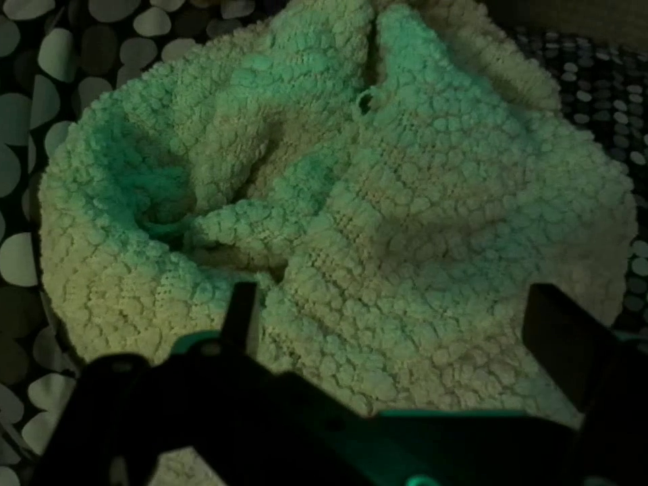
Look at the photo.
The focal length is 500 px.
(1) Could you estimate how far the point at (461, 209) is from the camera?
Solution: approximately 10 inches
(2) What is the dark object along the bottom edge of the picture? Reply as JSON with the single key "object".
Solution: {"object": "robot gripper"}
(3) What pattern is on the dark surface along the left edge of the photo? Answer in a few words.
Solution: Pale round dots
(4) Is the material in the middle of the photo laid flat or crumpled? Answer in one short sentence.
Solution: It is crumpled into a loose heap.
